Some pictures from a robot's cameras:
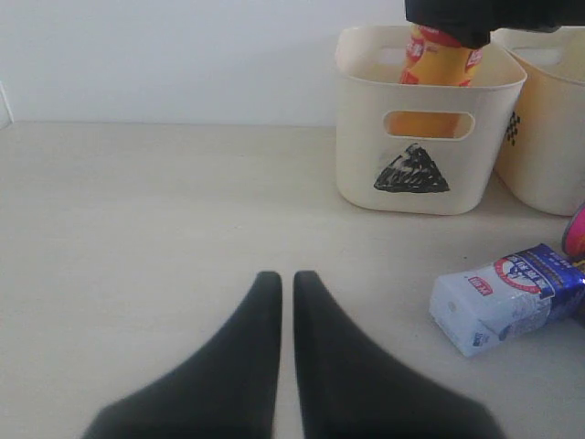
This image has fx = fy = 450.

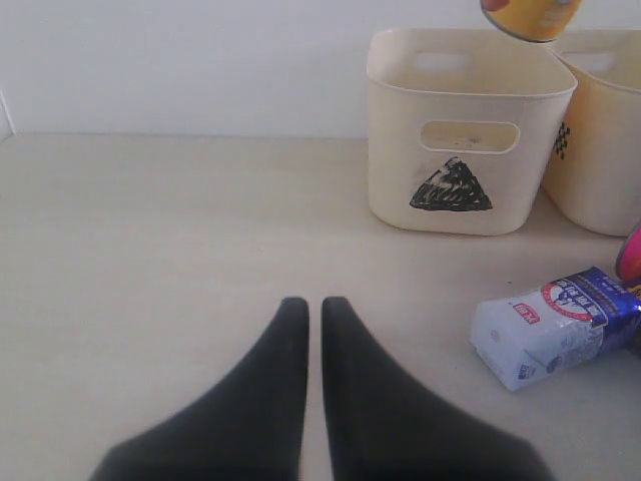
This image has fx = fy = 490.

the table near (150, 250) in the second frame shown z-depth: 469 mm
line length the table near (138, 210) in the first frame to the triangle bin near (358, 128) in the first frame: 255 mm
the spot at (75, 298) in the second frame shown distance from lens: 409 mm
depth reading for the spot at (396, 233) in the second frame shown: 497 mm
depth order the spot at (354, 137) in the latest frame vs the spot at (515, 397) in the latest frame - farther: the spot at (354, 137) in the latest frame
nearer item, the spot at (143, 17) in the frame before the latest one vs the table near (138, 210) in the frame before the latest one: the table near (138, 210) in the frame before the latest one
